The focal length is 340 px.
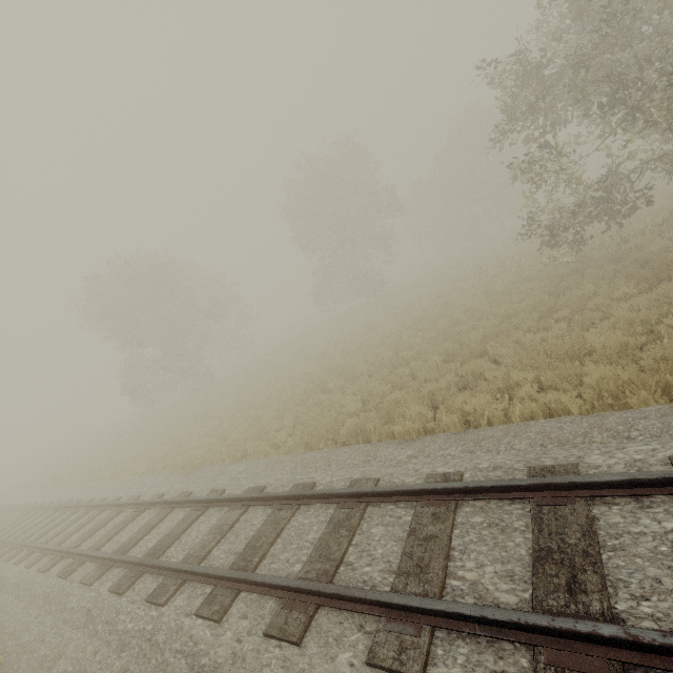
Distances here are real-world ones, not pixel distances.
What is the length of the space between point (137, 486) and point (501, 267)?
1997 cm

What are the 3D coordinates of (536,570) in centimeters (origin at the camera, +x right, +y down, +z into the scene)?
(186, 217, 312)

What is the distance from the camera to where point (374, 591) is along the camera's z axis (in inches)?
136

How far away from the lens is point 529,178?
421 inches

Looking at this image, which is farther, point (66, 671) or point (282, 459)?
point (282, 459)

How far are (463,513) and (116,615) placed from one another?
5716mm

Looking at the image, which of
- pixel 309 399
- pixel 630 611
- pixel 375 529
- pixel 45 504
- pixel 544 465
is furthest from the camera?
pixel 45 504

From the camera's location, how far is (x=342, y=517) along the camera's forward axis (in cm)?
502

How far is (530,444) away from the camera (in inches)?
197

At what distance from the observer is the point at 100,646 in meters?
5.08

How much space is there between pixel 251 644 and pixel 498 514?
3178mm

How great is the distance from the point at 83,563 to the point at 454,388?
31.1 feet

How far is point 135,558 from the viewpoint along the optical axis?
6266 mm

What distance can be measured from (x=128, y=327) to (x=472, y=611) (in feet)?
86.3

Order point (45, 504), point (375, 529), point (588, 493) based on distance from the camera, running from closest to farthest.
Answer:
point (588, 493) → point (375, 529) → point (45, 504)

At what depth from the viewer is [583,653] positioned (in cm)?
244

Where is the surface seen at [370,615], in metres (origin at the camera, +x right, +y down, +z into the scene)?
(0.35, 2.89, 3.49)

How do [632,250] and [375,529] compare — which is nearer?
[375,529]

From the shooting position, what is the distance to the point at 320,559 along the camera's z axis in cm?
444

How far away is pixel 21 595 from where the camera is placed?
7715 millimetres

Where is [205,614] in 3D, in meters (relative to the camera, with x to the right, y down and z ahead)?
(-1.73, 3.67, 4.44)

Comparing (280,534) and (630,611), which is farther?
(280,534)

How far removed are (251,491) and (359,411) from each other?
3.90 meters
